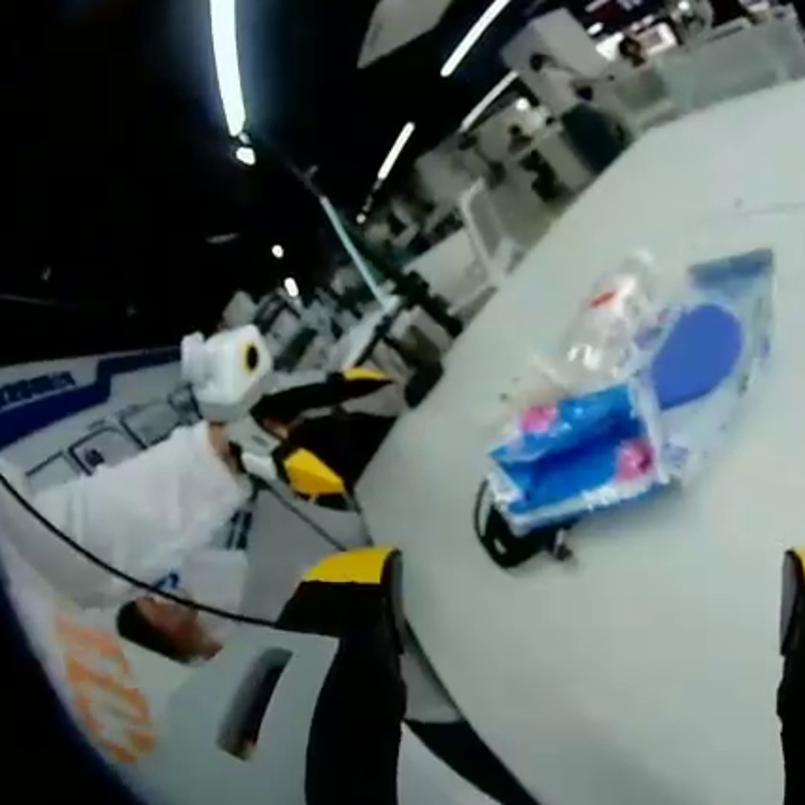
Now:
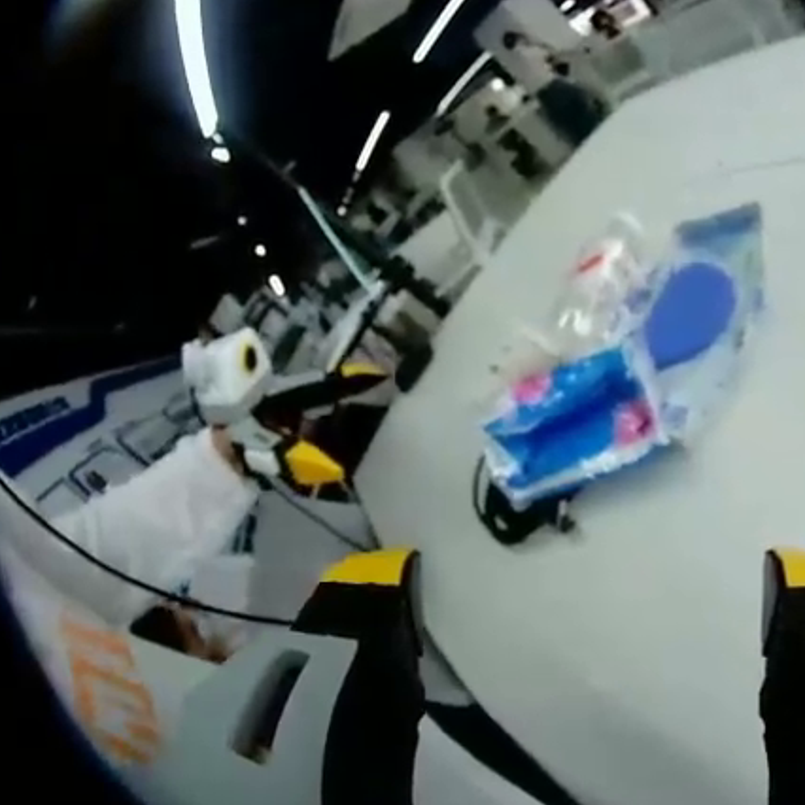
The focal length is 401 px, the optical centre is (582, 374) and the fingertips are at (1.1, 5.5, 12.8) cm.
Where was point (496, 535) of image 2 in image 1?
[494, 558]
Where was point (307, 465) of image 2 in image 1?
[306, 475]
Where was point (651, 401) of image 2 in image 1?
[653, 440]
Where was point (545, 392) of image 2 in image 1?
[551, 422]
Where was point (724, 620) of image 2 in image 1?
[723, 656]
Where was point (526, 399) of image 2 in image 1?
[532, 429]
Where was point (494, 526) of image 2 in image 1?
[493, 549]
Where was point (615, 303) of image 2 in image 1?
[625, 339]
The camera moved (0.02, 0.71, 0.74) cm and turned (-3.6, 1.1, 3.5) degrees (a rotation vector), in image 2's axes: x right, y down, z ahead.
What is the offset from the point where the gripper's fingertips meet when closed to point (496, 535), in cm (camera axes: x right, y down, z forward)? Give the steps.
Same point in image 1: (494, 558)
Lens distortion: too large to triangulate
Depth ~ 29.5 cm
Right of the camera ~ -6.9 cm
Down from the camera ~ 12.8 cm
From the fingertips = (right, down, depth) - fingertips = (-6.9, 12.8, 29.5) - (1.1, 5.5, 12.8) = (-8.0, 7.3, 16.7) cm
If I closed now, would that point be between the fingertips? no
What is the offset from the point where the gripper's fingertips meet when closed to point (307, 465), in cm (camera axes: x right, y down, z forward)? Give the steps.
Same point in image 1: (306, 475)
Lens distortion: too large to triangulate
Depth ~ 23.2 cm
Right of the camera ~ -19.8 cm
Down from the camera ~ 6.5 cm
From the fingertips = (right, down, depth) - fingertips = (-19.8, 6.5, 23.2) - (1.1, 5.5, 12.8) = (-20.9, 1.0, 10.4) cm
If I closed now, would that point be between the fingertips? no
